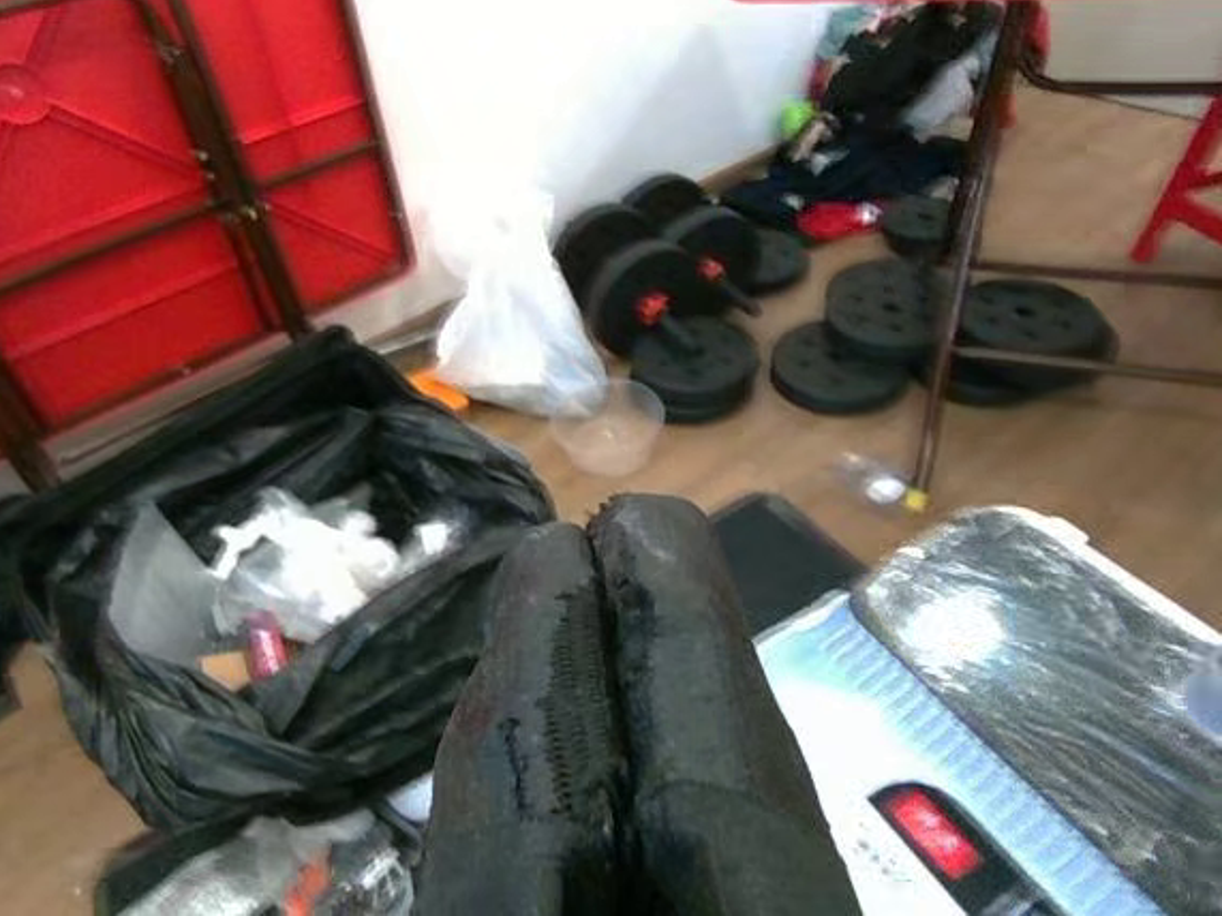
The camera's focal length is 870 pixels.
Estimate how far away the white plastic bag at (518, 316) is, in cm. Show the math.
Actual size ~ 33.4 cm
Edge pixels: (513, 193), (522, 409)
Apparent size = sqrt((522 - 513)**2 + (409 - 193)**2) = 216 px
Distance = focal length * actual size / apparent size = 870 * 33.4 / 216 = 134.5 cm
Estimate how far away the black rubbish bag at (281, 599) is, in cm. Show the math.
Actual size ~ 49.7 cm
Edge pixels: (67, 714), (528, 469)
Apparent size = sqrt((528 - 67)**2 + (714 - 469)**2) = 522 px
Distance = focal length * actual size / apparent size = 870 * 49.7 / 522 = 82.8 cm
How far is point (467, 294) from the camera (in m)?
1.356
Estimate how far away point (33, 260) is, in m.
1.060
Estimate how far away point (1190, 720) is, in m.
0.300
